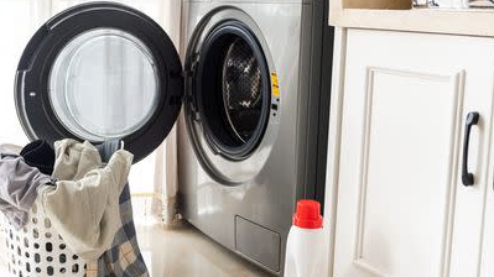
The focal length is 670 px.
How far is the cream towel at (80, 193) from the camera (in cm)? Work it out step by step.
Endpoints: (92, 146), (71, 251)
Real size ≈ 28.0 cm
Apparent size = √((92 - 71)² + (251 - 146)²) = 107 px
Depth = focal length · real size / apparent size = 670 · 28.0 / 107 = 175.3 cm
